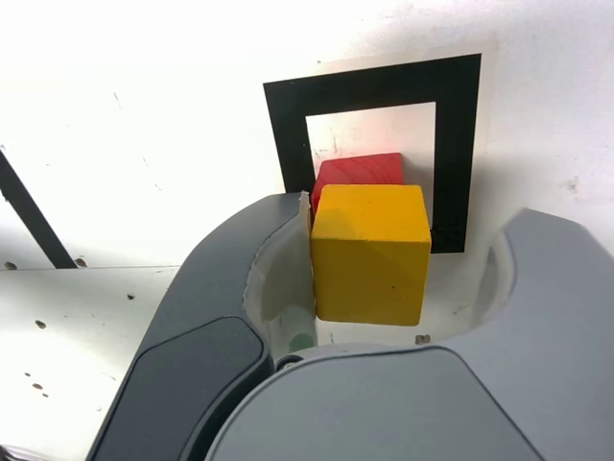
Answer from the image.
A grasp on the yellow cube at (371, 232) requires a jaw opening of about 3.7 cm.
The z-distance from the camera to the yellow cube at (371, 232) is 12.1 cm.
